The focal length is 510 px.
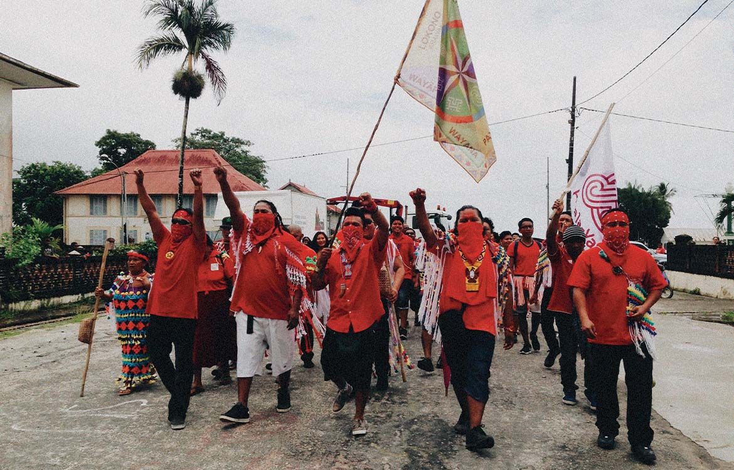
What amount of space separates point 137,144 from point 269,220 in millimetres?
48523

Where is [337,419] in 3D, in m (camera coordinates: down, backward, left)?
(1.71, -4.76, 0.27)

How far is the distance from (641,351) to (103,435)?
4.41 metres

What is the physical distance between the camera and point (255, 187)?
3881 cm

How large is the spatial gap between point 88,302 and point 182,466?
11.7m

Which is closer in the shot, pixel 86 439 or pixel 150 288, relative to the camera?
pixel 86 439

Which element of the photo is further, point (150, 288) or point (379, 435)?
point (150, 288)

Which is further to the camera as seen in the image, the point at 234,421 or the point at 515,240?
the point at 515,240

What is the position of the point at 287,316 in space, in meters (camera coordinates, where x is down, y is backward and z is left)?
(0.77, -4.84, 0.75)

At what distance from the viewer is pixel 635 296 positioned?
157 inches

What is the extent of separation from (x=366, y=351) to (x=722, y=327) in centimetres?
905

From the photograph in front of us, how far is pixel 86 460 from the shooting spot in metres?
3.83

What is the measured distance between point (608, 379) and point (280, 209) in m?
15.6

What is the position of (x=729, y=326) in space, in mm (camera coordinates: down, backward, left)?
(1833, -10297, -7261)

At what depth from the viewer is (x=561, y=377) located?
222 inches

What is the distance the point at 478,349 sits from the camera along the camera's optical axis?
4117 millimetres

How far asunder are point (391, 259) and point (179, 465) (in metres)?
2.51

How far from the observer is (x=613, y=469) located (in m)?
3.70

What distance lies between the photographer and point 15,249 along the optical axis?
11.8 meters

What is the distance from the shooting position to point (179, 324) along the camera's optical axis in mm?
4664

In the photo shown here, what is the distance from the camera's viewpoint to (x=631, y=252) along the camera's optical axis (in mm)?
4133

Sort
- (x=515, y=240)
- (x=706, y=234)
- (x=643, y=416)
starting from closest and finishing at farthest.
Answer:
(x=643, y=416) → (x=515, y=240) → (x=706, y=234)

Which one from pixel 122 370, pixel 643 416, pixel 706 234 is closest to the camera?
pixel 643 416
